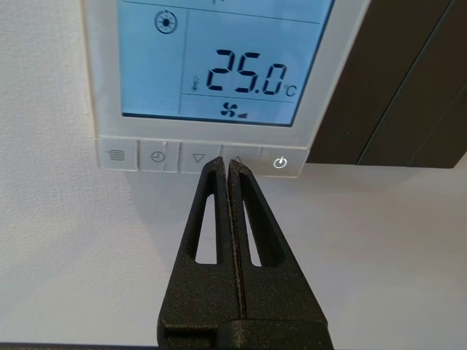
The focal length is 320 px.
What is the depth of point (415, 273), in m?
0.238
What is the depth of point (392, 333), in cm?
30.5
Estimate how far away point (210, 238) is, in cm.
18.3
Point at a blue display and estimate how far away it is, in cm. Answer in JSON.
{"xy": [218, 54], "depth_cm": 9.7}
